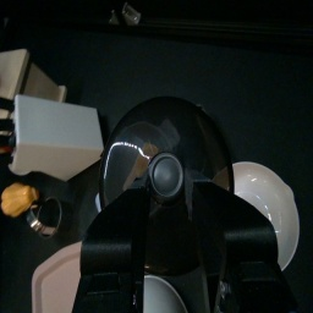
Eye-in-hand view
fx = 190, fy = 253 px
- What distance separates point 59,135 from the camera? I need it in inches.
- approximately 13.4 in
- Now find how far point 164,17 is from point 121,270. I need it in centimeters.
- approximately 48.8 cm
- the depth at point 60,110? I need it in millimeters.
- approximately 365 mm
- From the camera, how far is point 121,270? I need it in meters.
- approximately 0.071 m
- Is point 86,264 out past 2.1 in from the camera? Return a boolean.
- true
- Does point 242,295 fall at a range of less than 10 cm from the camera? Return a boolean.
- true
